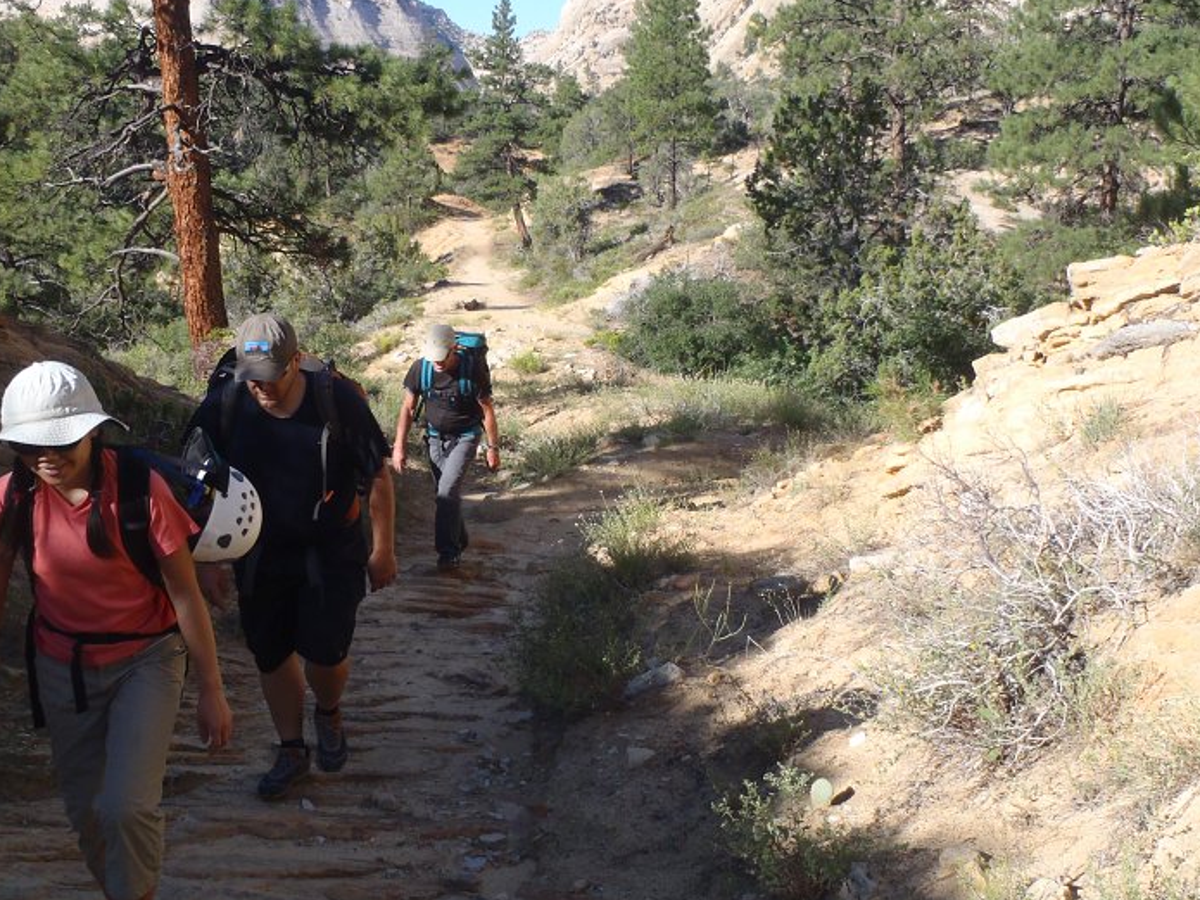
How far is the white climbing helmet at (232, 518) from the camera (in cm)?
309.4
